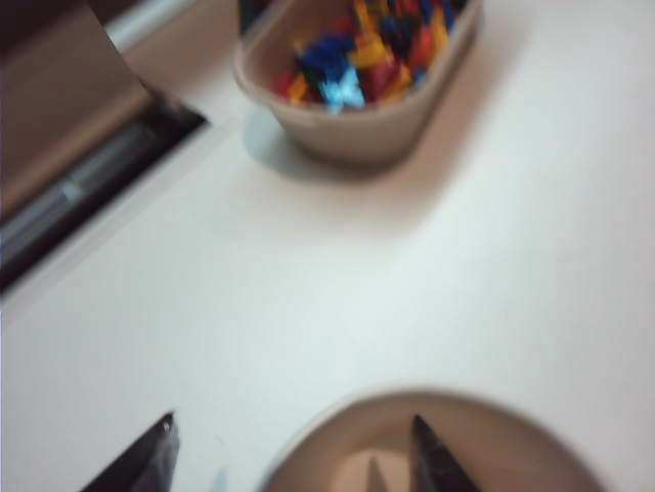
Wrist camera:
(1) How far away does the spot at pixel (500, 440) sit from the point where this was shot in cm? No need to be exact. Answer in a sentence.
Solution: I'd say 17 cm.
(2) I'm trying to tell which is farther from the camera, the spot at pixel (105, 41) or the spot at pixel (552, 402). Answer in a sentence.
Solution: That's the spot at pixel (105, 41).
(3) What's the spatial distance between the spot at pixel (531, 29) and the spot at pixel (552, 402) in cm? No need to be exact. Answer in a sentence.
Solution: The distance is about 24 cm.
(4) Is the gap between the camera and the spot at pixel (466, 98) smaller than 11 cm? True or false?
Solution: false
